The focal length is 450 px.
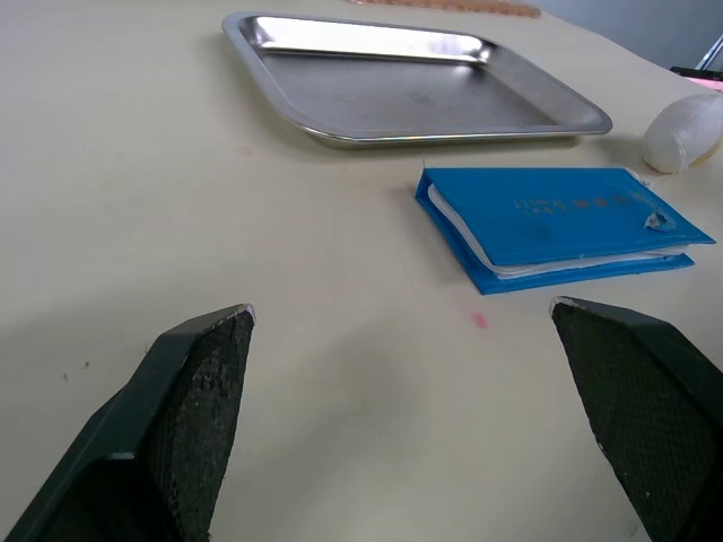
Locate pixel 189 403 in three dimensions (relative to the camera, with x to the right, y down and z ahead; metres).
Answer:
(-0.026, 0.020, 0.066)

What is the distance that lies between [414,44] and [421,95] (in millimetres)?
85

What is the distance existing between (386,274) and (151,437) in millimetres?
166

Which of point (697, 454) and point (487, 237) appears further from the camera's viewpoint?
point (487, 237)

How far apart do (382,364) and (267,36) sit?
1.069ft

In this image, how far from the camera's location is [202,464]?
0.230 feet

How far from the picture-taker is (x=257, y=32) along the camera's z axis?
1.223 feet

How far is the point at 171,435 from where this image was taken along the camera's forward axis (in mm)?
61

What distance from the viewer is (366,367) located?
173 millimetres

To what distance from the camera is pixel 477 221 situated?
0.230 m

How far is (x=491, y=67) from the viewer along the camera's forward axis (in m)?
0.490

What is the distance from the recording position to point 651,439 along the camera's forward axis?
0.228 feet

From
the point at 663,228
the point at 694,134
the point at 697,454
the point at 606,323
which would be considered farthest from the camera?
the point at 694,134

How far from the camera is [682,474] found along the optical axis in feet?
0.205

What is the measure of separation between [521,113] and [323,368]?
359 mm

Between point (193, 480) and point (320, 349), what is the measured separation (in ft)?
0.354

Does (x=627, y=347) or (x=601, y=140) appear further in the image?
(x=601, y=140)

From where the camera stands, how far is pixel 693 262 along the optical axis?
288mm

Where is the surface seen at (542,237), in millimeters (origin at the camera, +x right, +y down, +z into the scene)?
(94, -17, 232)

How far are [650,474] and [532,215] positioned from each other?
0.633 feet

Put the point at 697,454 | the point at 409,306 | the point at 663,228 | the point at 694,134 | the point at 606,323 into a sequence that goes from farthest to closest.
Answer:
the point at 694,134, the point at 663,228, the point at 409,306, the point at 606,323, the point at 697,454

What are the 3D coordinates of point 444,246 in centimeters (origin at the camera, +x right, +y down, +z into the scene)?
(4.5, -1.3, 24.3)
